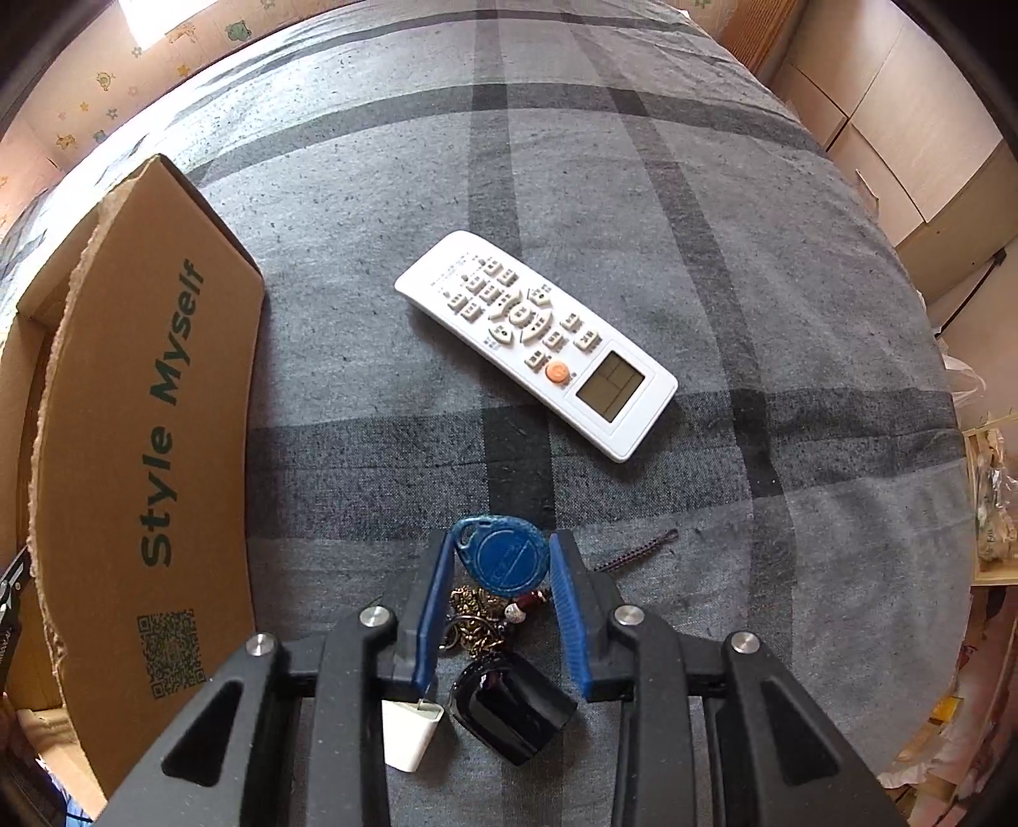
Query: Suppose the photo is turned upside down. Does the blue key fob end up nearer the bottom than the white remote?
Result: no
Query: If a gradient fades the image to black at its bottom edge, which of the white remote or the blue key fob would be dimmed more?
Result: the blue key fob
